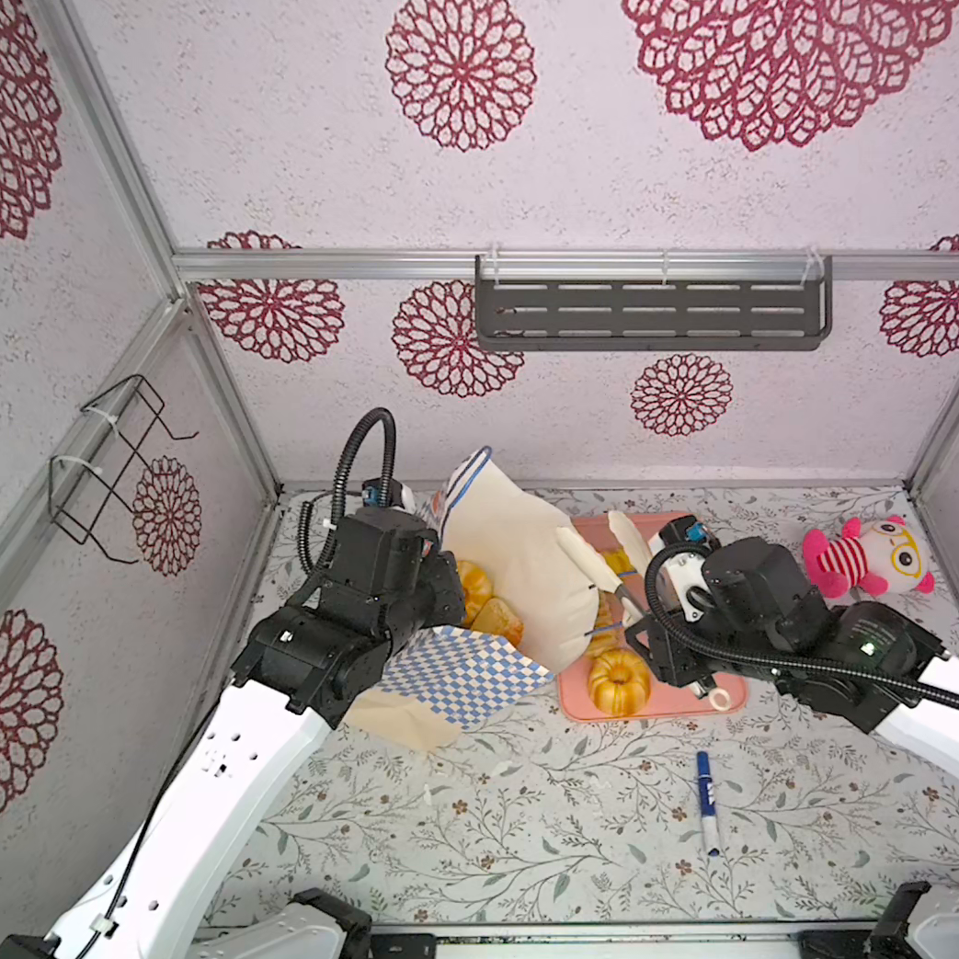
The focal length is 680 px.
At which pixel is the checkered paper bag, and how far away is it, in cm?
(434, 684), 80.7 cm
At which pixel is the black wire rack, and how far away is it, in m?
(92, 498), 0.774 m
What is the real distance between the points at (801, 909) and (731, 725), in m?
0.236
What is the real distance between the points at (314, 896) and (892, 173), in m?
1.078
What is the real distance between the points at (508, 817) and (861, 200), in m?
0.926
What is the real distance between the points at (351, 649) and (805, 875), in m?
0.639
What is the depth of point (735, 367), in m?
1.109
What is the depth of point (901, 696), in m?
0.454
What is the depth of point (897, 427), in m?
1.196
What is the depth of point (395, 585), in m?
0.537
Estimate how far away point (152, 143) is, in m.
0.840
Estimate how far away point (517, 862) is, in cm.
83.2
